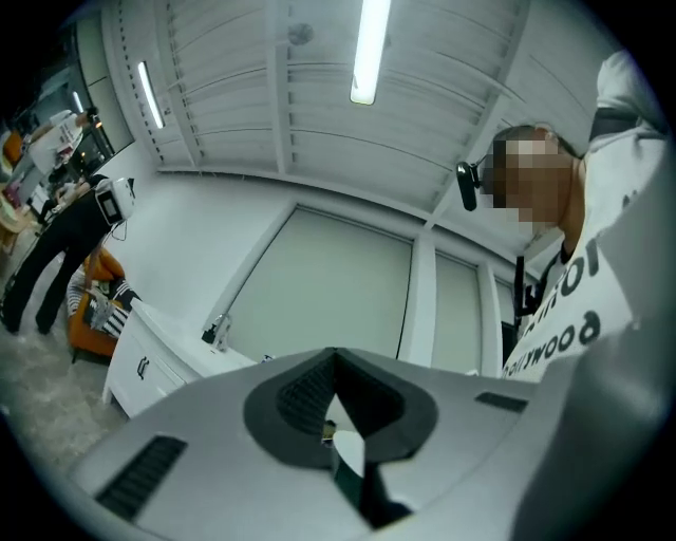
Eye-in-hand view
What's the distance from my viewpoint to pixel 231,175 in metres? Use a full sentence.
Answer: The range from the camera to pixel 231,175 is 2.11 metres.
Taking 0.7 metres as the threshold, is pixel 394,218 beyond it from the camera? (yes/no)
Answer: yes
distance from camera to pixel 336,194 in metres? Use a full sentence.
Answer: From the viewpoint of this photo, pixel 336,194 is 1.94 metres away.
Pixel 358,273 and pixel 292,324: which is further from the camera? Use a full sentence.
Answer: Comparing pixel 292,324 and pixel 358,273, the more distant object is pixel 358,273.
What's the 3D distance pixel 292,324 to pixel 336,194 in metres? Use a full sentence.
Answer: Pixel 292,324 and pixel 336,194 sit about 1.62 metres from each other.
